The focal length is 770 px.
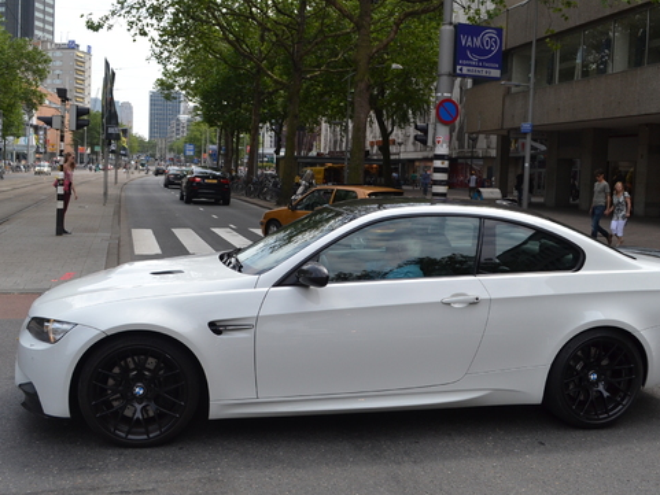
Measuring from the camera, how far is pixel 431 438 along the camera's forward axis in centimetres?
455

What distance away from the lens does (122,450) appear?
13.9ft

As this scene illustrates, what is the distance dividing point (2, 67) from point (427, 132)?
45789mm

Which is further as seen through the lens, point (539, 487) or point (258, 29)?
point (258, 29)

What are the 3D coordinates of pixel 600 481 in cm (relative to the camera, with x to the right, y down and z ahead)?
(140, 121, 397)

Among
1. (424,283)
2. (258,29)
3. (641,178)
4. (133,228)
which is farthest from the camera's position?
(258,29)

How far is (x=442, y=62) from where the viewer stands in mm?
14063

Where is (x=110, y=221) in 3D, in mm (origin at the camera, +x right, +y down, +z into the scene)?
(-5831, -696, 20568)

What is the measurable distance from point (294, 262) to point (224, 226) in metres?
17.1

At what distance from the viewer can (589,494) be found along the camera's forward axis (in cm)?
381

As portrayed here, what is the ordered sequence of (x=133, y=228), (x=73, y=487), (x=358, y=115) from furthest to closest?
(x=358, y=115) > (x=133, y=228) > (x=73, y=487)

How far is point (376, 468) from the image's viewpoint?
407 centimetres

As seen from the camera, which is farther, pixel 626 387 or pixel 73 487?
pixel 626 387

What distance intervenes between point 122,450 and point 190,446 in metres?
0.36

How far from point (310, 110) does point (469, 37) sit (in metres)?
31.3

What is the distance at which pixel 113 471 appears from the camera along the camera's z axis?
13.0 feet

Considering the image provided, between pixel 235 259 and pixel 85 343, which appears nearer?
pixel 85 343

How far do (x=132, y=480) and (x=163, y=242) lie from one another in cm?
1299

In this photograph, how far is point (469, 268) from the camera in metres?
4.61

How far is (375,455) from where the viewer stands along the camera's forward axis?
13.9 feet

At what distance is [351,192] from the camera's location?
47.9ft

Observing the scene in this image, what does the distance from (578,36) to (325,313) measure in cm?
2801

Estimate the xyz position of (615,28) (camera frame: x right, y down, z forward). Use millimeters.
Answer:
(10100, -7769, 26890)
